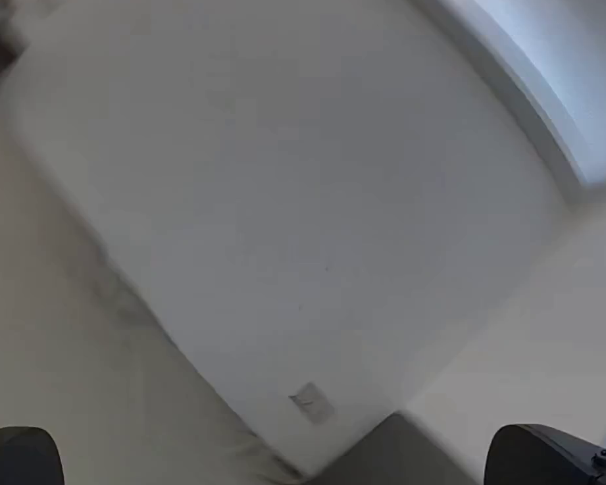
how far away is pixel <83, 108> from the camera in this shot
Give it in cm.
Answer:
126.6
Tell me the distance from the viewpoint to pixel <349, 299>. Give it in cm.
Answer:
144.8
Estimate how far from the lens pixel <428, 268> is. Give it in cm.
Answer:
151.9
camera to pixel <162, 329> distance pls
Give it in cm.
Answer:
126.1
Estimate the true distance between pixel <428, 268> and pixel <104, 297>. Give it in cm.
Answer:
122.7
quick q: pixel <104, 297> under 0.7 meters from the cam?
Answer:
no
